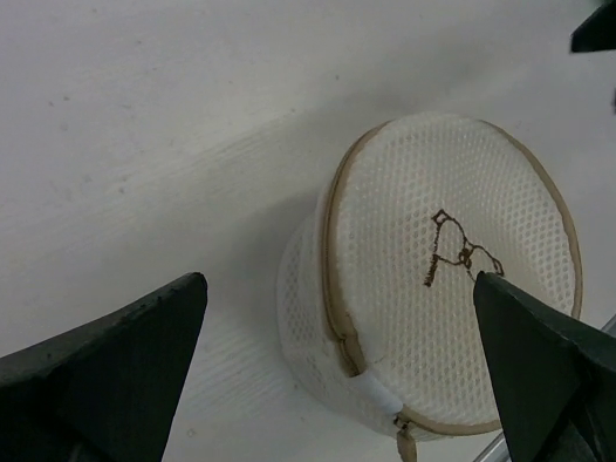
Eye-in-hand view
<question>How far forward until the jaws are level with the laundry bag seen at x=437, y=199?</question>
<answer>6.8 cm.</answer>
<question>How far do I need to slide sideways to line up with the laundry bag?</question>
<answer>Right 4.1 cm.</answer>
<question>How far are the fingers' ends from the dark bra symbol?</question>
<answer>8.9 cm.</answer>
